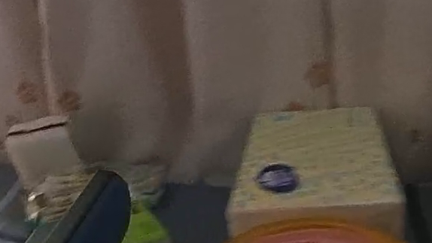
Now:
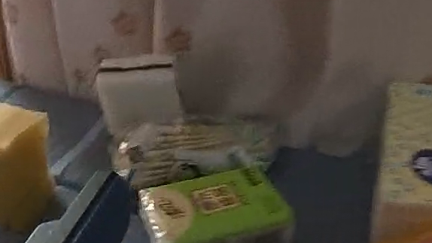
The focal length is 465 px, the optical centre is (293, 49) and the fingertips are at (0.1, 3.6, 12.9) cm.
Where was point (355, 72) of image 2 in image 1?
[222, 109]
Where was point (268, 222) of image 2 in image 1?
[144, 241]
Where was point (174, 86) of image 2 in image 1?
[70, 140]
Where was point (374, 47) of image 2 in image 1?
[234, 85]
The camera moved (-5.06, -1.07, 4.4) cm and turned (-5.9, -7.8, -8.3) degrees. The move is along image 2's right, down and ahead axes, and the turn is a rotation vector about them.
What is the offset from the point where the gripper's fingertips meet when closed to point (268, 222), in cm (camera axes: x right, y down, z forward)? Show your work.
In image 1: (144, 241)
Lens distortion: too large to triangulate
Estimated depth ~ 21.1 cm
Right of the camera ~ -1.2 cm
Down from the camera ~ 8.3 cm
Offset = (right, down, depth) - fingertips = (-1.2, 8.3, 21.1) - (0.1, 3.6, 12.9) = (-1.3, 4.7, 8.2) cm
Between the fingers? no
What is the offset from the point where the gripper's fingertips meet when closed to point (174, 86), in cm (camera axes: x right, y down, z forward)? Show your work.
In image 1: (70, 140)
Lens distortion: too large to triangulate
Estimated depth ~ 28.7 cm
Right of the camera ~ -7.5 cm
Down from the camera ~ 2.3 cm
Offset = (right, down, depth) - fingertips = (-7.5, 2.3, 28.7) - (0.1, 3.6, 12.9) = (-7.6, -1.3, 15.8) cm
Between the fingers? no
